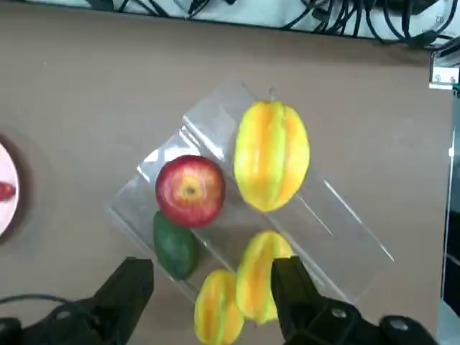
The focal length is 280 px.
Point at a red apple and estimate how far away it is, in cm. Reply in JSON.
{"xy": [190, 191], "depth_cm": 28.1}
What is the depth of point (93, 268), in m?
0.43
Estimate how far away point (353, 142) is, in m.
0.47
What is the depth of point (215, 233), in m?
0.45
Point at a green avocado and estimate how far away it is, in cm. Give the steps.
Pixel: (175, 244)
Endpoints: (153, 226), (195, 268)
Size in pixels = √((195 - 153)² + (268 - 226)²) = 59 px
Real size ≈ 8.0 cm
Depth = focal length × real size / size in pixels = 280 × 8.0 / 59 = 38.0 cm
